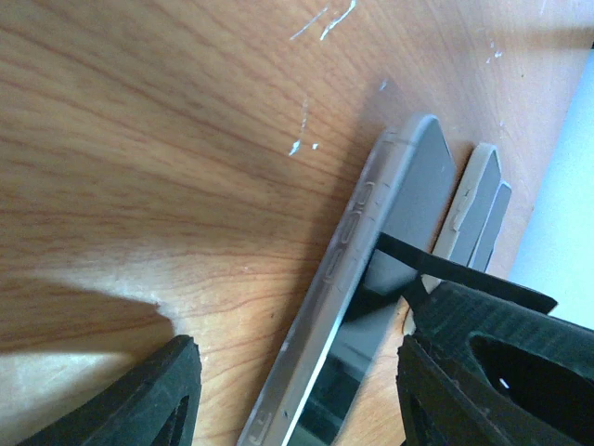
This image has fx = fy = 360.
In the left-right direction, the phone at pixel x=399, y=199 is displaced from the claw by 36 mm to the right.
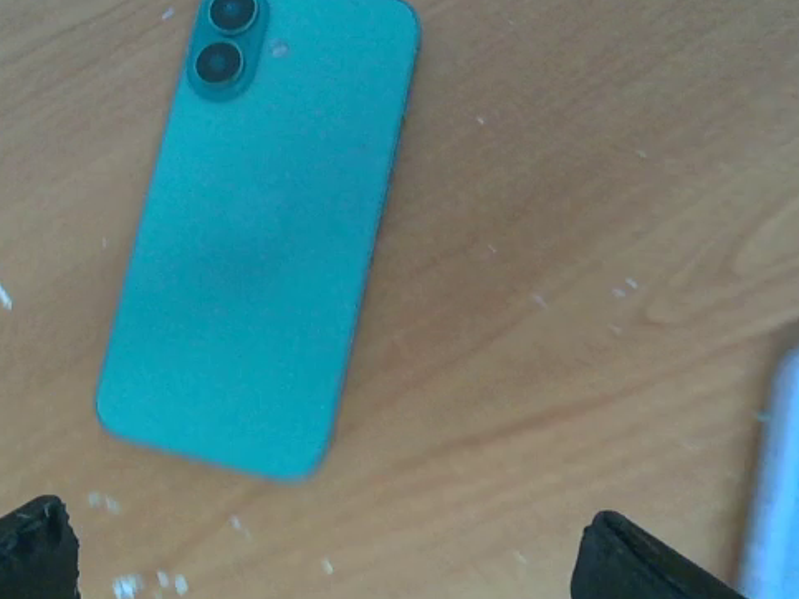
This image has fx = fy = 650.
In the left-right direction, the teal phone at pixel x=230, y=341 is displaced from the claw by 28 mm to the left.
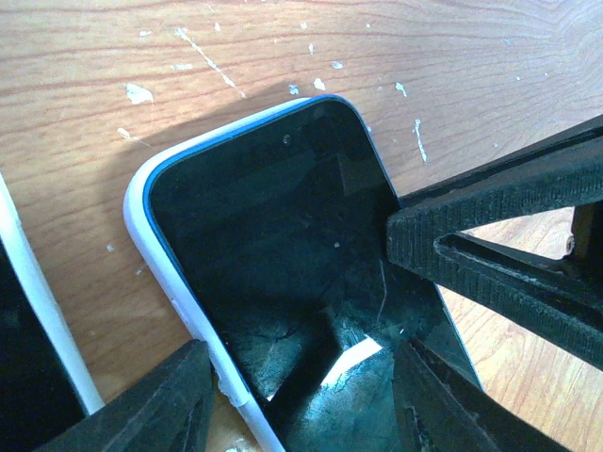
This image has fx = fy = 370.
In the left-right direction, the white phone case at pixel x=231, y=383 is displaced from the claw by 18 mm to the left.
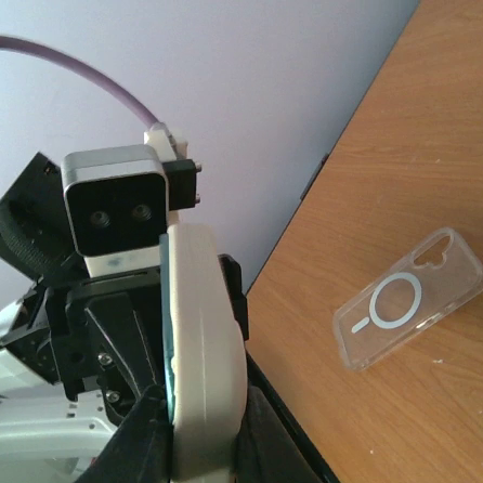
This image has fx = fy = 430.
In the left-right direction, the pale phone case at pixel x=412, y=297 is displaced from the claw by 185 mm to the right.
